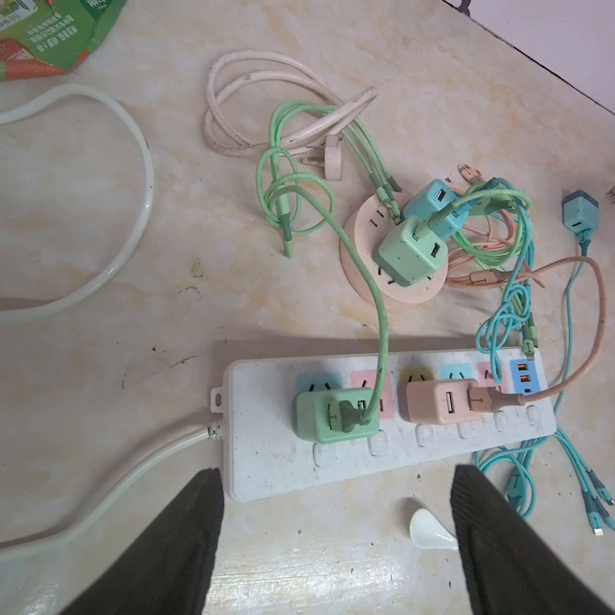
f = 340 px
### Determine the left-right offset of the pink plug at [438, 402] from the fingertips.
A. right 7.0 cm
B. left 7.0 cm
A. right 7.0 cm

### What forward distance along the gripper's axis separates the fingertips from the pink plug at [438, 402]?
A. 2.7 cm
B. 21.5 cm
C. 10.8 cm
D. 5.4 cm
C. 10.8 cm

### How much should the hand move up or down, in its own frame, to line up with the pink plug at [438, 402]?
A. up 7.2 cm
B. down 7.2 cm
B. down 7.2 cm

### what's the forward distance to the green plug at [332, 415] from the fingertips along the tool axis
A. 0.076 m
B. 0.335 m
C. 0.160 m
A. 0.076 m

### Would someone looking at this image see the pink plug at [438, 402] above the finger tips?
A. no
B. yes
B. yes

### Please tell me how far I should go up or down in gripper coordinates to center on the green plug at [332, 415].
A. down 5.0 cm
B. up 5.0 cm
A. down 5.0 cm

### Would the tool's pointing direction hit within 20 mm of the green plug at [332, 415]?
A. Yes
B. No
B. No

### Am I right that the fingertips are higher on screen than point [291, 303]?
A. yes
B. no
B. no

